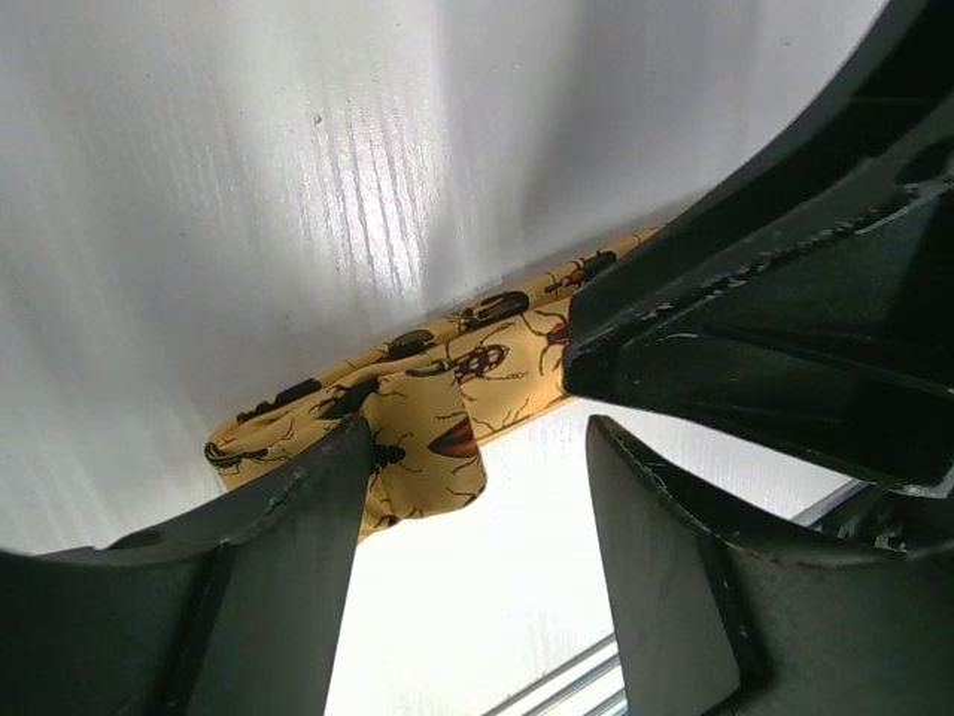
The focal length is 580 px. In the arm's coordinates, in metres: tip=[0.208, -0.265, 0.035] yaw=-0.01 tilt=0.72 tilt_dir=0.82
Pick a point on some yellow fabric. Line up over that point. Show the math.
Yellow fabric: at (441, 388)
Spot straight below the gripper: (474, 431)
Gap right in the image ≈ -0.006 m
Gap up in the image ≈ 0.012 m
Image right, in the arm's axes = (cos(yaw), sin(yaw)) = (cos(-0.01), sin(-0.01)) = (1.000, -0.010)
Image up, in the arm's axes = (-sin(yaw), cos(yaw)) = (0.010, 1.000)
Move = gap right × image right + gap up × image up = -0.006 × (1.000, -0.010) + 0.012 × (0.010, 1.000) = (-0.006, 0.012) m
Goal = tip + move = (0.208, -0.265) + (-0.006, 0.012) = (0.202, -0.253) m
Length of the move = √((-0.006)² + 0.012²) = 0.013 m
Already lined up (within 0.02 m)? 0.013 < 0.02, so yes
